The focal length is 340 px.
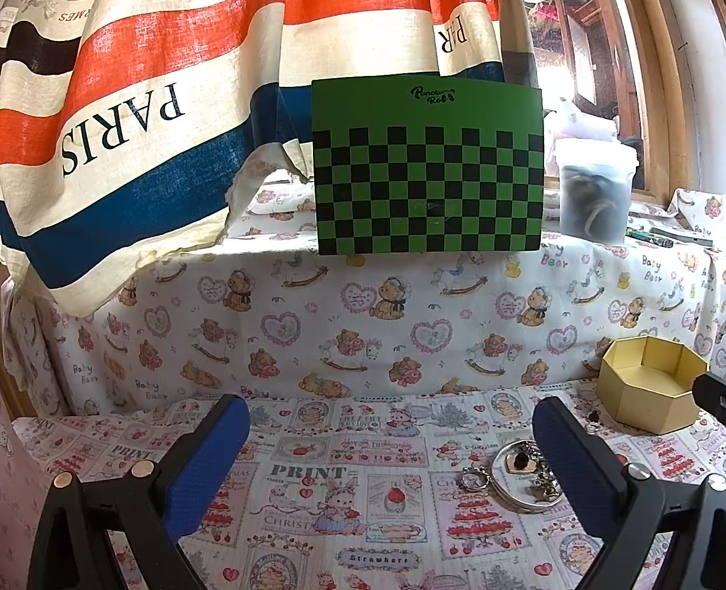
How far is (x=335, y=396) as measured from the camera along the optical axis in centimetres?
30.7

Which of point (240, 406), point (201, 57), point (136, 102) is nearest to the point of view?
point (240, 406)

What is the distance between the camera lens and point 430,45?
0.289 metres

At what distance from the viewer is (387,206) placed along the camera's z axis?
0.760ft

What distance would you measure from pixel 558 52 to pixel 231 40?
3.701 feet

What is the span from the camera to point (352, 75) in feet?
0.964

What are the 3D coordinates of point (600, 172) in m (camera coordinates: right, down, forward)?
(0.224, -0.120, 0.246)

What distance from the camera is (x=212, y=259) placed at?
27.5 cm

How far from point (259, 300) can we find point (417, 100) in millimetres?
202

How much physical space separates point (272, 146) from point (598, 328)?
341 mm

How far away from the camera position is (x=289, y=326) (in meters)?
0.287

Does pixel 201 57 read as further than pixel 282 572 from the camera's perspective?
Yes

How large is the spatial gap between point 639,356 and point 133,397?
58.8 cm

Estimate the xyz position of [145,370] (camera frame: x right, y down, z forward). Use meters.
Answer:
(-0.237, 0.080, 0.301)

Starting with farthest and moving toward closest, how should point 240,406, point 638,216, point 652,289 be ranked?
1. point 638,216
2. point 652,289
3. point 240,406

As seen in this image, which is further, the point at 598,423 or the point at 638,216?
the point at 638,216

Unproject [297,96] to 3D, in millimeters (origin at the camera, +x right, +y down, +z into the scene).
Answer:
(-69, -201, 294)

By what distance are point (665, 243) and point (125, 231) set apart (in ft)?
1.792

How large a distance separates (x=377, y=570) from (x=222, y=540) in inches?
3.76

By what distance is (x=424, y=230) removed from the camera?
237 millimetres

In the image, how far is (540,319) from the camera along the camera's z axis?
277 mm

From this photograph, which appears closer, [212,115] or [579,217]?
[212,115]

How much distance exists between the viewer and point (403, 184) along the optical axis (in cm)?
22.5
